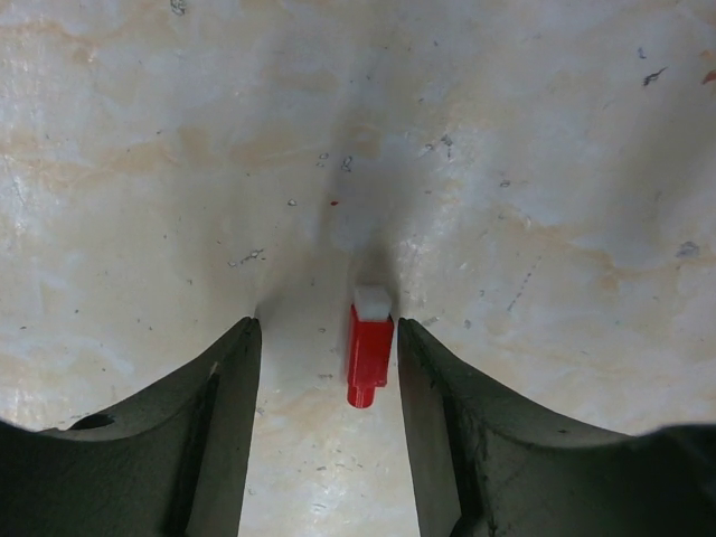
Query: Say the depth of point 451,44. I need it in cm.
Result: Roughly 12.6 centimetres.
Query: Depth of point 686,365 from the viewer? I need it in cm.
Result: I'd estimate 17.9 centimetres.
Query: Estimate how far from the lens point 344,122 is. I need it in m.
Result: Roughly 0.131 metres from the viewpoint.
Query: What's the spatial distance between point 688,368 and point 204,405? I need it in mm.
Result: Straight line: 176 millimetres.
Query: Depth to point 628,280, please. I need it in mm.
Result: Point 628,280 sits about 162 millimetres away.
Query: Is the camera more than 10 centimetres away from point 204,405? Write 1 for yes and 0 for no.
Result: 0
